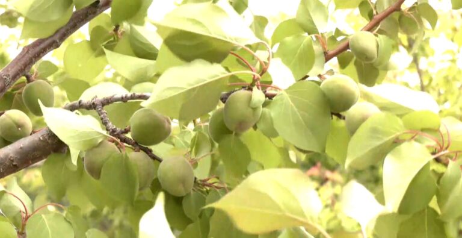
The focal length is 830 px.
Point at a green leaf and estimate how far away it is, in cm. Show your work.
Pixel: (272, 201)
Endpoints: (207, 206), (317, 196)
Apparent size = √((317 - 207)² + (206 - 196)²) = 110 px
Real size ≈ 6.3 cm
Depth = focal length · real size / apparent size = 830 · 6.3 / 110 = 47.5 cm
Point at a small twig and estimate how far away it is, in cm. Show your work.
Pixel: (119, 131)
Endpoints: (92, 103), (161, 161)
Apparent size = √((161 - 92)² + (161 - 103)²) = 90 px
Real size ≈ 7.6 cm
Depth = focal length · real size / apparent size = 830 · 7.6 / 90 = 70.1 cm
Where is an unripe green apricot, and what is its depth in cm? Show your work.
Pixel: (240, 112)
Endpoints: (239, 132), (242, 90)
Apparent size = √((242 - 239)² + (132 - 90)²) = 42 px
Real size ≈ 3.2 cm
Depth = focal length · real size / apparent size = 830 · 3.2 / 42 = 63.2 cm
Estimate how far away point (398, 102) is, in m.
0.614
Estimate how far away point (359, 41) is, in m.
0.698
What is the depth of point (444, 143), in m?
0.599
